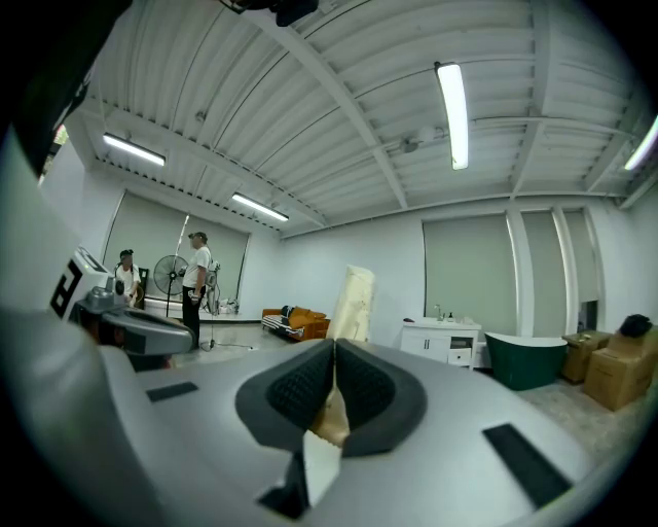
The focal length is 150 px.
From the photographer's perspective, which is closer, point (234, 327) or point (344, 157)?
point (344, 157)

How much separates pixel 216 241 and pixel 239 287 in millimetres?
1447

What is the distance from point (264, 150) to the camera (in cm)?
187.7

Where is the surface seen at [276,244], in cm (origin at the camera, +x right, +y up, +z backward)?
(-187.1, 56.4, -495.1)

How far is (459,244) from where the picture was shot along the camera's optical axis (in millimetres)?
2301

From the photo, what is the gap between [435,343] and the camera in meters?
1.69

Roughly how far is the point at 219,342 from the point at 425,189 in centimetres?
464.6

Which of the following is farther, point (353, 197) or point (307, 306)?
point (307, 306)

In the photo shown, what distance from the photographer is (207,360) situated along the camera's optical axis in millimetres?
1610

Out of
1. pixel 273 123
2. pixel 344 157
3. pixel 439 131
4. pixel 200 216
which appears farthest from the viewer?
pixel 200 216

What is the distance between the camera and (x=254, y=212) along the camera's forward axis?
12.691 ft

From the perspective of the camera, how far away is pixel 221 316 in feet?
11.50

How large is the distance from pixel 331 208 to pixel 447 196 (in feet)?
7.79

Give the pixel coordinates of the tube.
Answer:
(351, 304)

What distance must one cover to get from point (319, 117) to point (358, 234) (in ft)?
8.02

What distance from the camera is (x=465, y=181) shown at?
195.2cm

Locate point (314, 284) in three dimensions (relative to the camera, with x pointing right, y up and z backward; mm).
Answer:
(-472, -587, -3906)

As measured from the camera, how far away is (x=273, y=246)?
16.013 ft
